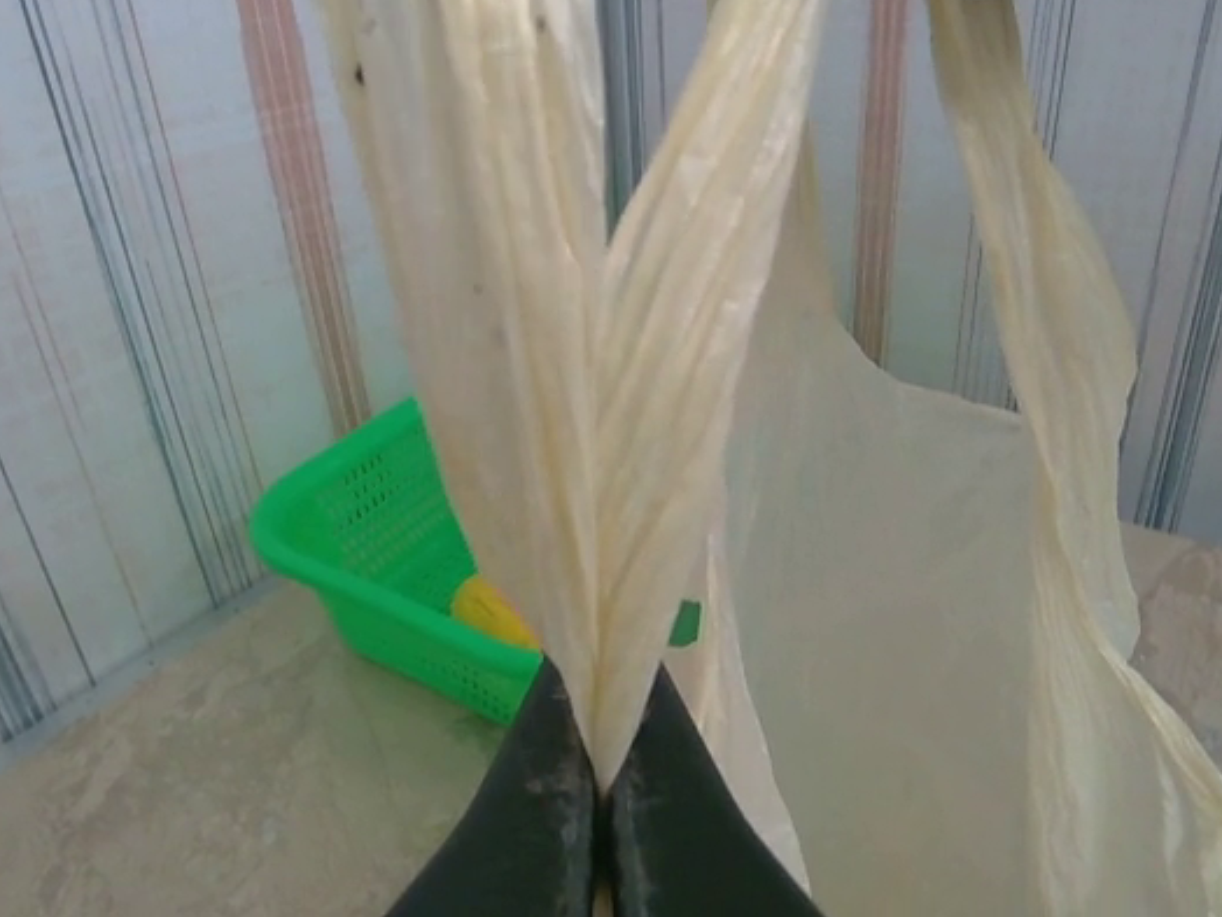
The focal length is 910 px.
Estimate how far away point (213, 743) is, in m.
0.49
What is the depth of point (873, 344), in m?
0.74
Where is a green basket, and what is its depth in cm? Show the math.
Position in the image: (357, 526)
Edges: (324, 452), (441, 691)
Size in the image = √((441 − 324)² + (691 − 452)²) = 266 px
Real size ≈ 16.4 cm
Distance from the camera = focal length × real size ÷ size in the image = 910 × 16.4 ÷ 266 = 56.1 cm
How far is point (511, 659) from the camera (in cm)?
40.1
